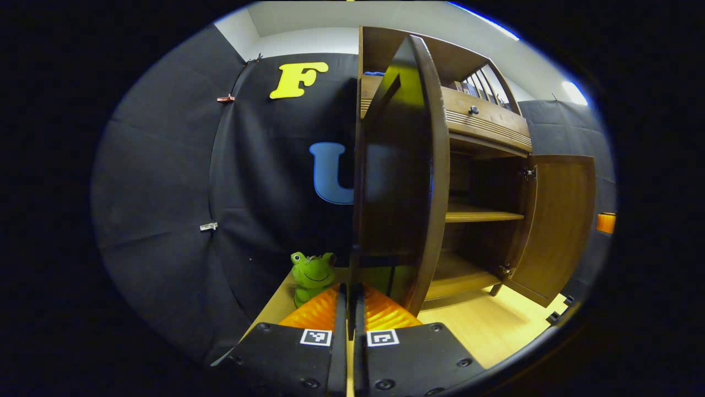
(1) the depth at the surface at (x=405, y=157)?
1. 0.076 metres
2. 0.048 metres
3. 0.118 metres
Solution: 3
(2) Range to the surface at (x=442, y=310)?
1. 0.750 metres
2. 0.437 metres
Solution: 2
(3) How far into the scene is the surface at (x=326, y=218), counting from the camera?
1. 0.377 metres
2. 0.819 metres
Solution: 2
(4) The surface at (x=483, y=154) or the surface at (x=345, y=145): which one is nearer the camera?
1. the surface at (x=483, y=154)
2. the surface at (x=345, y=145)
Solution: 1
